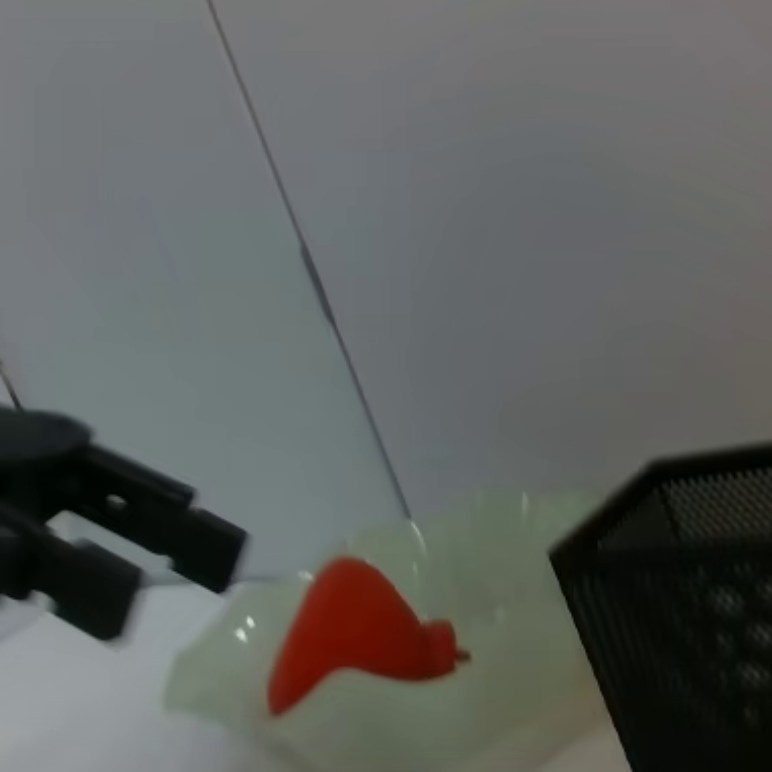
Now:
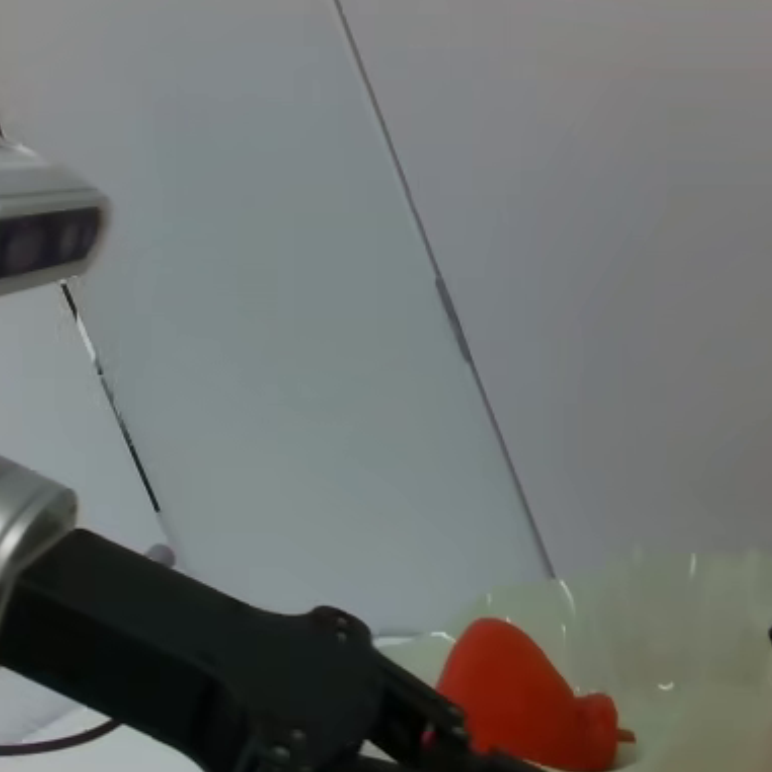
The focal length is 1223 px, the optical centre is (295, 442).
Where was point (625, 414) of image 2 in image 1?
[468, 371]
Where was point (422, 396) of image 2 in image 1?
[290, 355]
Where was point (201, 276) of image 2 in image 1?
[82, 240]
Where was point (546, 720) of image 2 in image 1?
[389, 642]
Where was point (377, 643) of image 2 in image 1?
[253, 587]
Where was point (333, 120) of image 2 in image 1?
[203, 95]
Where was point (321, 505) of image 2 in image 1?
[199, 459]
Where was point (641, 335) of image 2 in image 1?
[481, 299]
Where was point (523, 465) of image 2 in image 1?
[382, 418]
